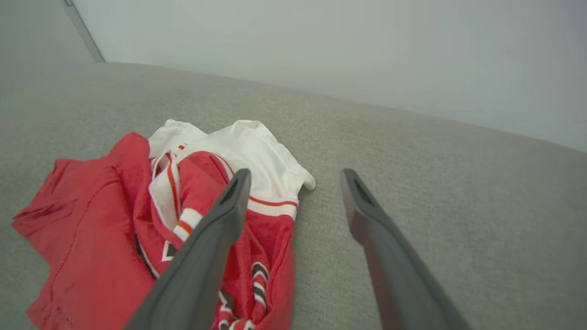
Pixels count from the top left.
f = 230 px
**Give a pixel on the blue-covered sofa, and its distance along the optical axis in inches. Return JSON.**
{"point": null, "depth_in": null}

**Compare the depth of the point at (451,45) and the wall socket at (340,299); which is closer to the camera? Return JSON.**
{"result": null}

